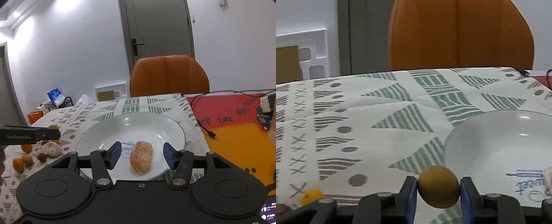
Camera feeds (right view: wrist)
Of the point at [393, 125] and the small round brown-yellow fruit at [438, 186], the one sitting further away is the point at [393, 125].
Of the point at [333, 38] and the white plate at [479, 138], the one sitting further away is the point at [333, 38].
Of the point at [395, 168] and the point at [465, 57], the one sitting further away is the point at [465, 57].
Of the point at [337, 94] and the point at [332, 162], the one sitting further away is the point at [337, 94].
The distance from the camera to the point at [277, 89] comes out to 44.7 cm.
The vector from the small round brown-yellow fruit at [438, 186] to the white plate at [479, 138] has a length of 17.7 cm.
